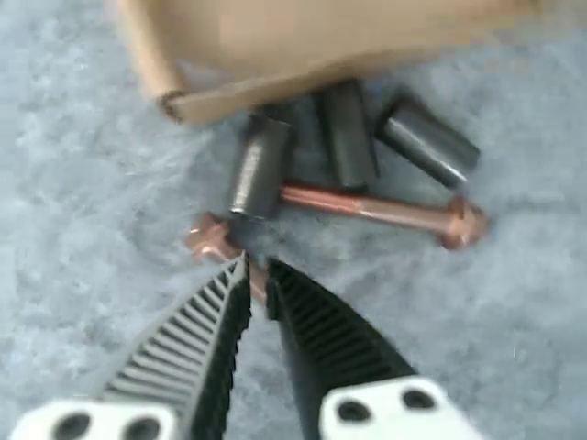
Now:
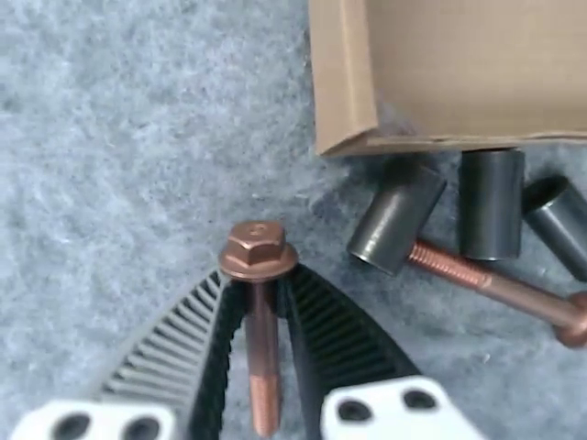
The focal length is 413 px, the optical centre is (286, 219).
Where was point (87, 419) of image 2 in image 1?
on the gripper
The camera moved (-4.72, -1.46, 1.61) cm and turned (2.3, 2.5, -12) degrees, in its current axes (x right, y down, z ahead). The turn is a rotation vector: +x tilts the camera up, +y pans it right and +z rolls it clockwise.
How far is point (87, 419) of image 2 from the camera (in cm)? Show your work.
Same point in image 1: it moves with the camera, so can't triangulate
Depth by eye: about 7.1 cm
